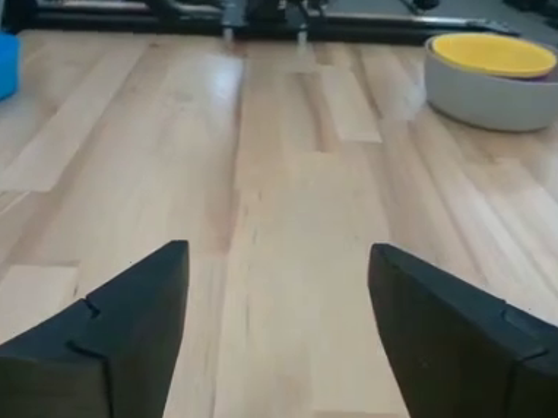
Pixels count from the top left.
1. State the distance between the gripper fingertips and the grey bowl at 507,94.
41.4 cm
